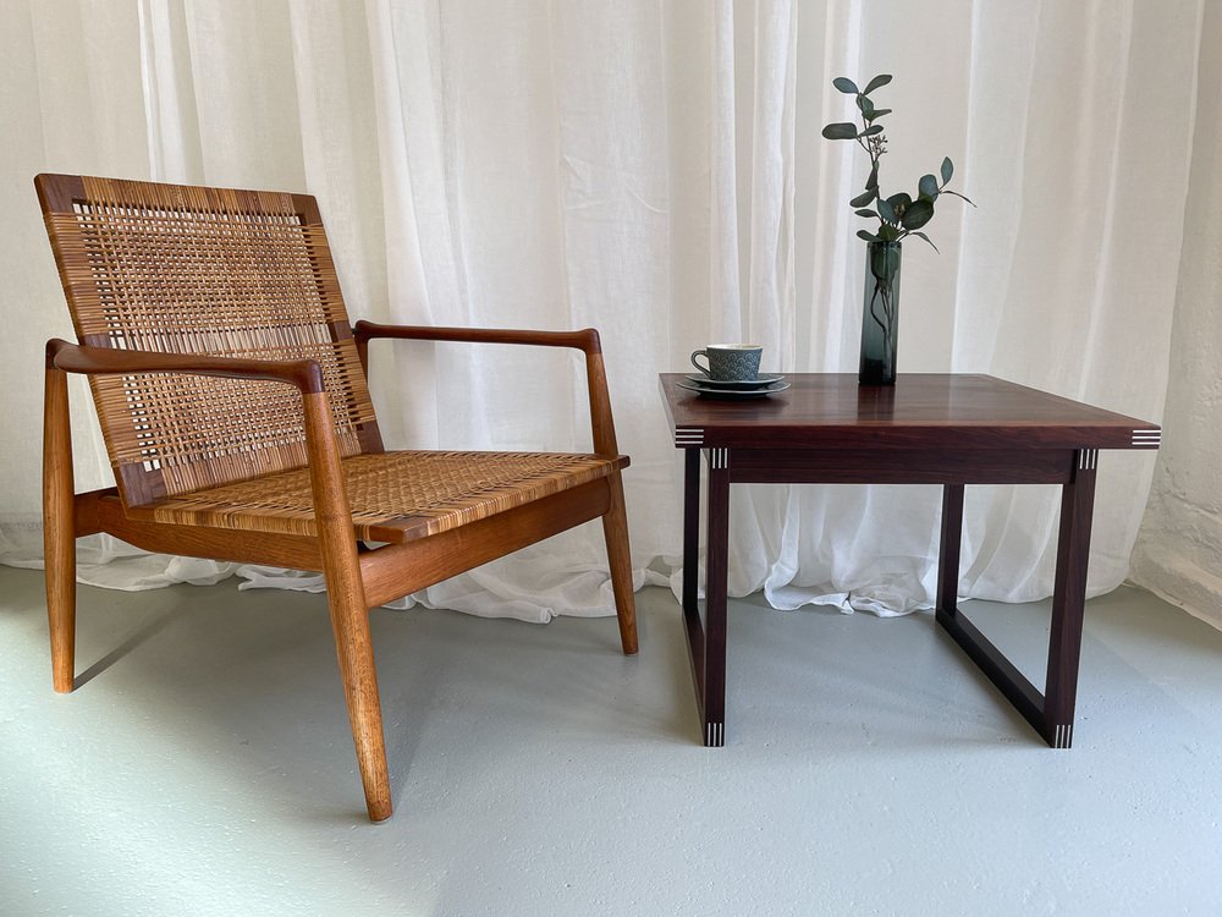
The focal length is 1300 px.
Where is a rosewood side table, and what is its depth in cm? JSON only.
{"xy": [902, 454], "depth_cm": 148.0}
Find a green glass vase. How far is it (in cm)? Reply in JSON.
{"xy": [880, 313], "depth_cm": 171.5}
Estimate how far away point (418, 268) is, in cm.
192.4
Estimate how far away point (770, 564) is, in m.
2.06
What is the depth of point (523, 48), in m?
1.94
